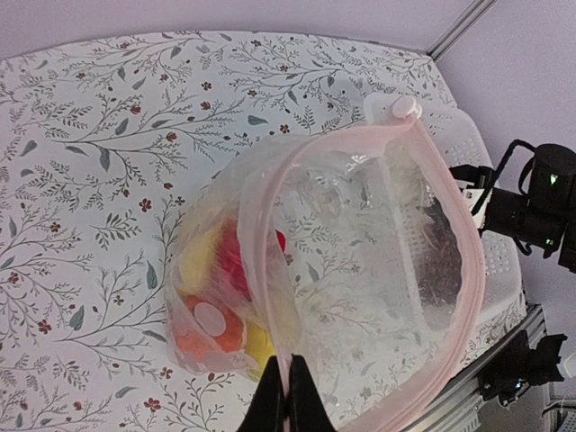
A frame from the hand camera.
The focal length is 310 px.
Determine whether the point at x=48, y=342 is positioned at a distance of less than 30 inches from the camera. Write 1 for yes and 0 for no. 1
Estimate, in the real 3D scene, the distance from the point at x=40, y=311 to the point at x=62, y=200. 5.8 inches
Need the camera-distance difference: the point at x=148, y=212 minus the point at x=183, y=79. -2.8 inches
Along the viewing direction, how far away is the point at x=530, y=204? 11.1 inches
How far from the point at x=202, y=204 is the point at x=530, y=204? 15.9 inches
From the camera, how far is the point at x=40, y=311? 11.0 inches
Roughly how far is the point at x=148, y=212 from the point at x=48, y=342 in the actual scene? 8.4 inches
